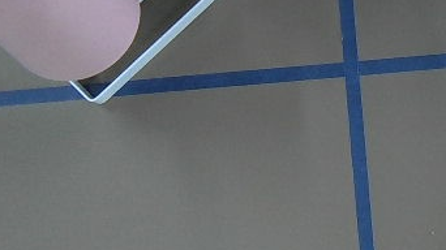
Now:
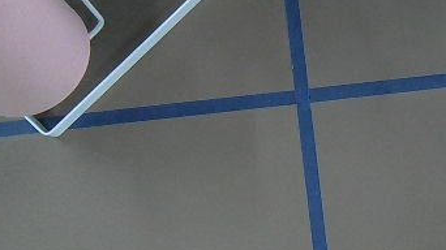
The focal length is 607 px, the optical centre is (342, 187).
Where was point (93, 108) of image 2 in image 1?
[139, 75]
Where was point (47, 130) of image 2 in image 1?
[92, 97]
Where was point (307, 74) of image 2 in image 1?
[357, 46]
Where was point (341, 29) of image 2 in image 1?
[393, 0]
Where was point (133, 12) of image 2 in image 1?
out of view
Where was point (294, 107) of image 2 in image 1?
[342, 80]
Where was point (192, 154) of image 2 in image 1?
[237, 125]
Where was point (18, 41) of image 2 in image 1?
[71, 0]
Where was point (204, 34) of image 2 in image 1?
[252, 2]
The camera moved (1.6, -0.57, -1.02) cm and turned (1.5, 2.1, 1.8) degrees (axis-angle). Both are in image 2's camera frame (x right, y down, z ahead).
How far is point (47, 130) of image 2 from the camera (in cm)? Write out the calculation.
Match in image 1: (92, 97)
Lens distortion: small
Corrected for the turn = (92, 97) rotated by (-1.5, -2.1, -1.8) degrees = (64, 120)
Parallax in x = 64 − 47 = 17 px
Pixels from centre = 64 − 342 = -278 px
Depth = (focal length × move right − pixels from centre × move ahead) / parallax = (607 × 1.6 − (-278) × (-1.02)) / 17 = (971.2 − 283.56) / 17 = 687.64 / 17 = 40.4 cm
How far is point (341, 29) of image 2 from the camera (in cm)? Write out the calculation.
Match in image 1: (393, 0)
Lens distortion: small
Corrected for the turn = (393, 0) rotated by (-1.5, -2.1, -1.8) degrees = (365, 17)
Parallax in x = 365 − 341 = 24 px
Pixels from centre = 365 − 342 = 23 px
Depth = (focal length × move right − pixels from centre × move ahead) / parallax = (607 × 1.6 − 23 × (-1.02)) / 24 = (971.2 − (-23.46)) / 24 = 994.66 / 24 = 41.4 cm
